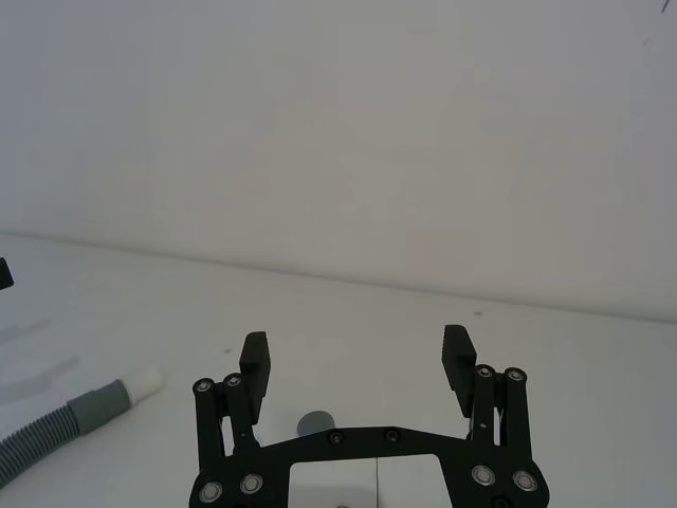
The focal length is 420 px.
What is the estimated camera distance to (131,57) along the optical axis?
453 millimetres

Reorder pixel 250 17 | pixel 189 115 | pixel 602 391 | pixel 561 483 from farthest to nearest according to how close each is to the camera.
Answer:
pixel 189 115, pixel 250 17, pixel 602 391, pixel 561 483

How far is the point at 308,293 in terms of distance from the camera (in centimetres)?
45.1

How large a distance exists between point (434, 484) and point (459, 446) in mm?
198

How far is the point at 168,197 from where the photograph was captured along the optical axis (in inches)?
20.85

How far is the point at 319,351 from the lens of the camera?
0.38 metres

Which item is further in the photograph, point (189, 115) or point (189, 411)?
point (189, 115)

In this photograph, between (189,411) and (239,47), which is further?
(239,47)

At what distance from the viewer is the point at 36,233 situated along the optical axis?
0.60 metres

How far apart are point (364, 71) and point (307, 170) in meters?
0.12

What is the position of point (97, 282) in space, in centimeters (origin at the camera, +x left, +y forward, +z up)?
(27.3, 46.5, -3.1)

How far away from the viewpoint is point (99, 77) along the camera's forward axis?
47.0 cm

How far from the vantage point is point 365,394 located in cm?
33.9

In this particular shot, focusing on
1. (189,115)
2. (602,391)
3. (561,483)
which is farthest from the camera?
(189,115)

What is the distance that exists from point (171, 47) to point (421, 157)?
291mm

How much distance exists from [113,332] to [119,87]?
281 mm

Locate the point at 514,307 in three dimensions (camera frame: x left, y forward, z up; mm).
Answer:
(-189, 449, -58)

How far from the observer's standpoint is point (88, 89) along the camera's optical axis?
479 millimetres

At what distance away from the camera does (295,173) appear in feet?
1.57

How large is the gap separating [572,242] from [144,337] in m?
0.45

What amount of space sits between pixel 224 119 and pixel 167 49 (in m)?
0.09

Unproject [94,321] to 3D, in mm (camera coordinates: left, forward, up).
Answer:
(241, 404, -66)
